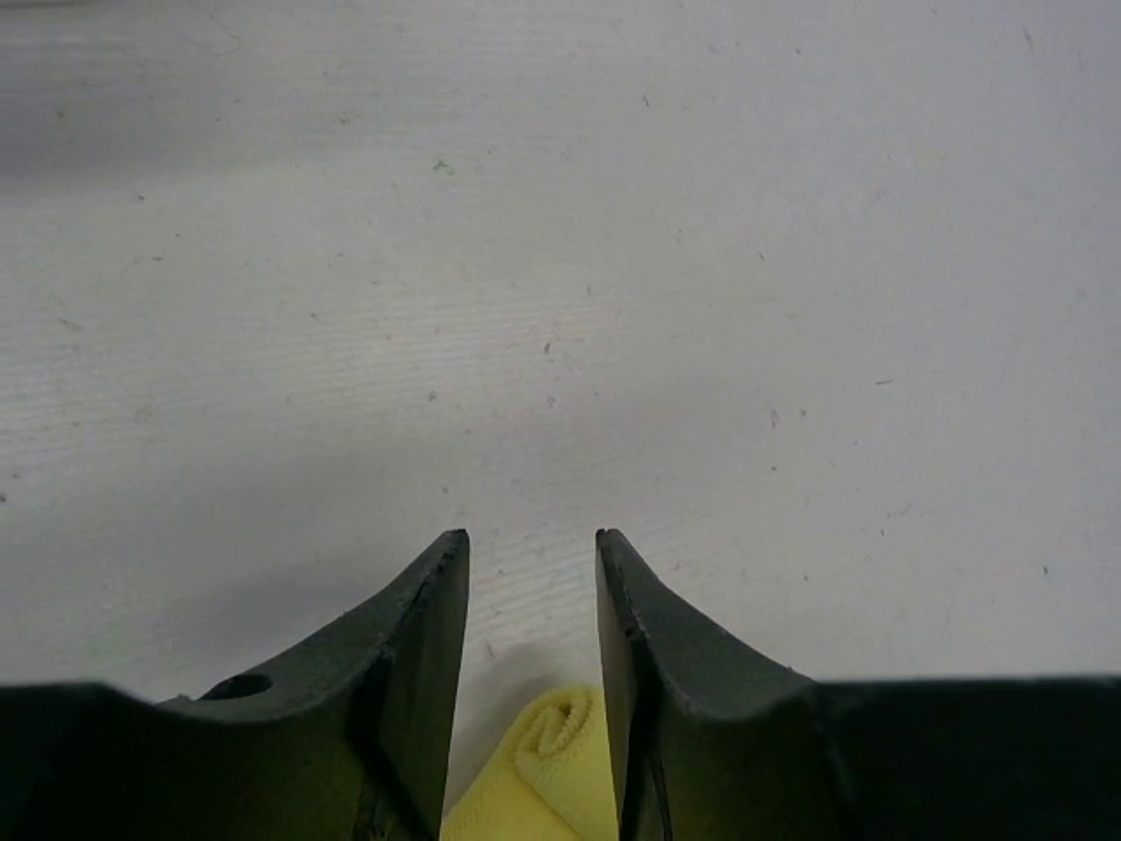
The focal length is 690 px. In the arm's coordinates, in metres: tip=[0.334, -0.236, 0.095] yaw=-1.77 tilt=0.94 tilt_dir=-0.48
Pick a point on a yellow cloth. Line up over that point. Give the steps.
Yellow cloth: pixel (543, 789)
Spot straight below the gripper: (453, 509)
Error right in the image ≈ 0.024 m
Error up in the image ≈ -0.085 m
Image right, in the arm's axes = (cos(yaw), sin(yaw)) = (cos(-1.77), sin(-1.77)) = (-0.198, -0.980)
Image up, in the arm's axes = (-sin(yaw), cos(yaw)) = (0.980, -0.198)
Move = error right × image right + error up × image up = 0.024 × (-0.198, -0.980) + (-0.085) × (0.980, -0.198) = (-0.088, -0.007) m
New position = tip + move = (0.334, -0.236) + (-0.088, -0.007) = (0.246, -0.243) m
Length of the move = √((-0.088)² + (-0.007)²) = 0.088 m
Lined up already (within 0.02 m)? 0.088 ≥ 0.02, so no
